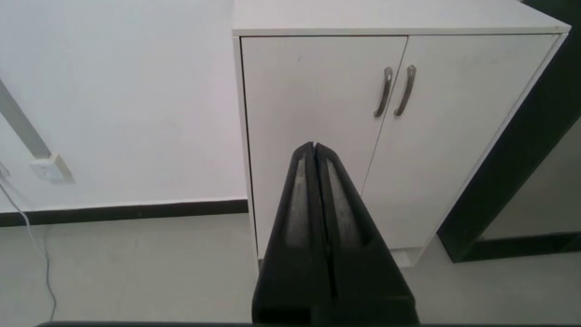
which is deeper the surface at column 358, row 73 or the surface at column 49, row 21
surface at column 49, row 21

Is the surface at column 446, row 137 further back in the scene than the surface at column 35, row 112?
no

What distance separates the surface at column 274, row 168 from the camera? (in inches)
25.4

